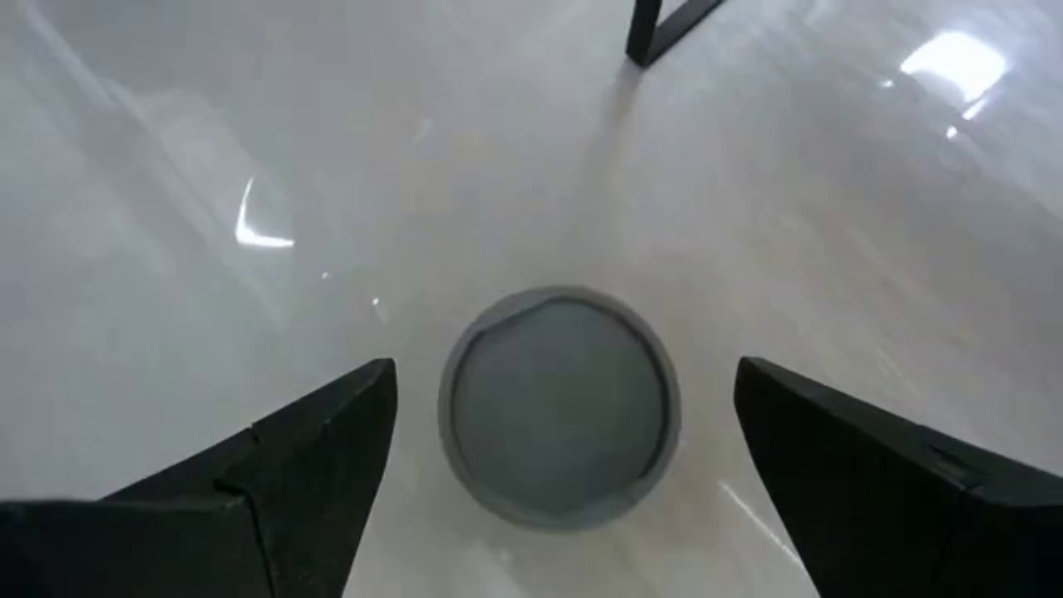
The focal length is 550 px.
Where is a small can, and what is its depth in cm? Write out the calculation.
Pixel: (558, 407)
Endpoints: (559, 286), (559, 529)
Apparent span = 529 - 286 = 243 px
Physical span ≈ 6.4 cm
Distance = focal length * physical span / apparent span = 550 * 6.4 / 243 = 14.5 cm
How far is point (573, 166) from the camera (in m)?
0.226
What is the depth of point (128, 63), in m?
0.249
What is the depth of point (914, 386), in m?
0.199
